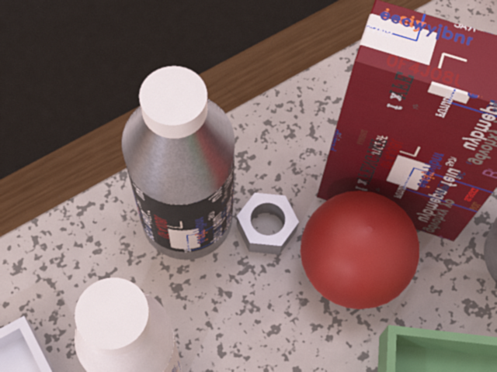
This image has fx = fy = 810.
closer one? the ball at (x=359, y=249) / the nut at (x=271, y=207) The ball, I think.
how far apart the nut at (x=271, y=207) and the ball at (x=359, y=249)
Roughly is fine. It's about 8 centimeters.
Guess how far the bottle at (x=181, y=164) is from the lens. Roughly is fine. About 38 centimeters from the camera.
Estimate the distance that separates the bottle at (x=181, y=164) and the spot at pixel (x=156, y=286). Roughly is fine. Around 12 centimeters.
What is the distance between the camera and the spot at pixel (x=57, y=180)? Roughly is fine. Approximately 116 centimeters.
